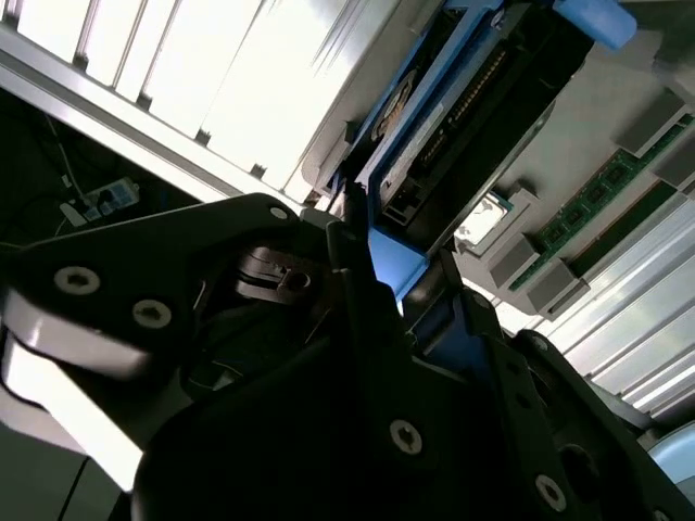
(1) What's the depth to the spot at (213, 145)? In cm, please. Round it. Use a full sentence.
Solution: Looking through the camera, the spot at (213, 145) is about 27 centimeters away.
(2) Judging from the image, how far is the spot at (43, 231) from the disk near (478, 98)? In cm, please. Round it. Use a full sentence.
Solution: The spot at (43, 231) and the disk near (478, 98) are 146 centimeters apart.
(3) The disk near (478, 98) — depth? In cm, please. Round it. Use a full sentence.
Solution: From where the picture was taken, the disk near (478, 98) is about 12 centimeters away.
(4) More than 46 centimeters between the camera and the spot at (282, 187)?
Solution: no
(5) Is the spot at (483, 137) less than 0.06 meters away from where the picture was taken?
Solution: no
